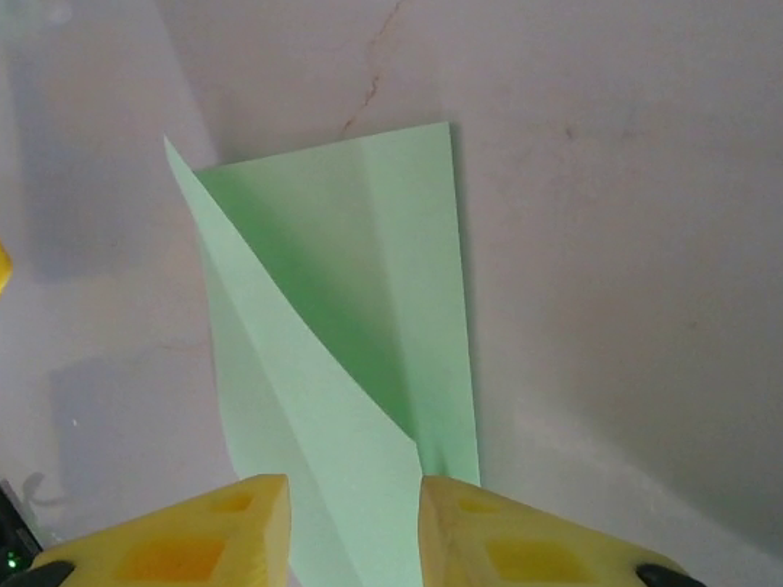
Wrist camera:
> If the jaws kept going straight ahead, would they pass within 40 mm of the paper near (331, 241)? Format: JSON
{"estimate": true}
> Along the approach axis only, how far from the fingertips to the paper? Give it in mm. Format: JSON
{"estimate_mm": 58}
